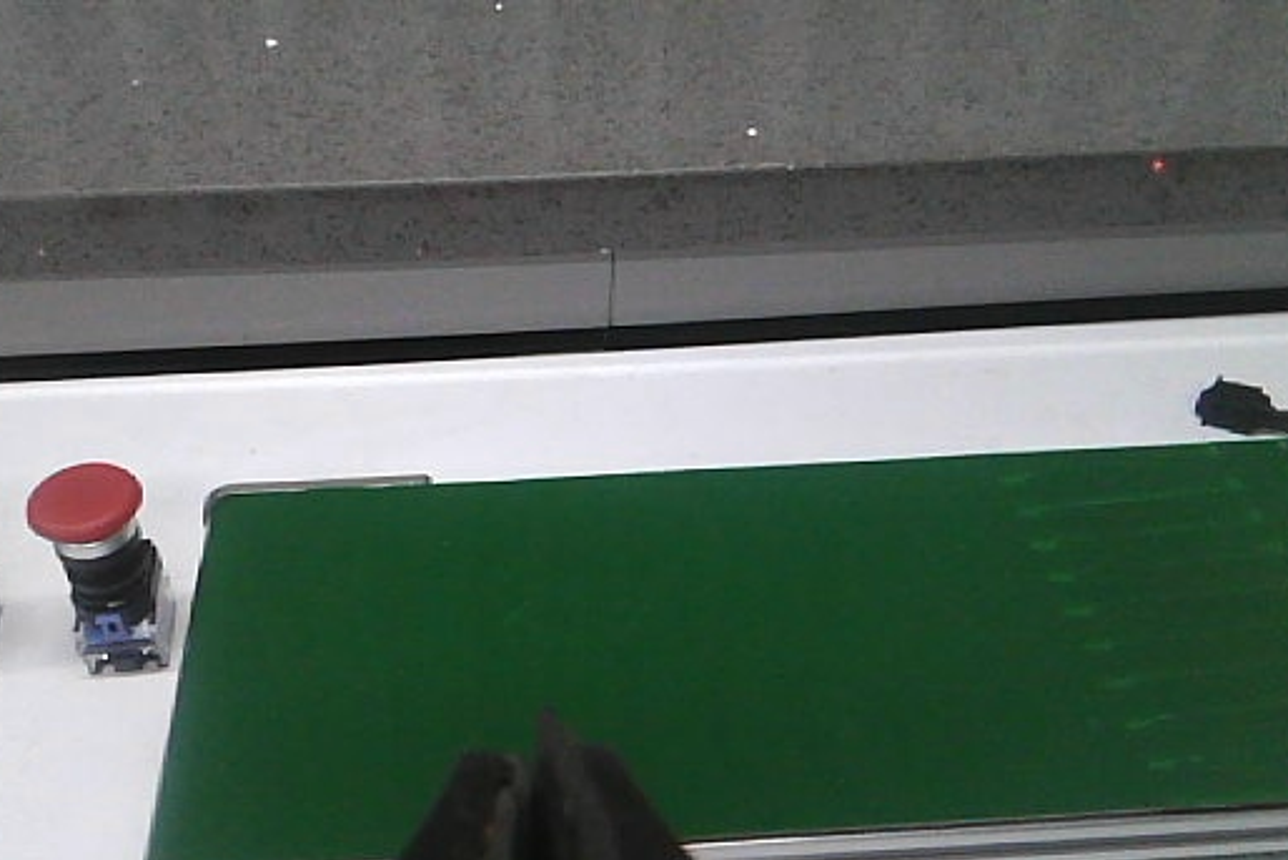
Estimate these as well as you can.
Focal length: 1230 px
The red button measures 4 cm across.
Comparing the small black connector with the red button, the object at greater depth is the small black connector.
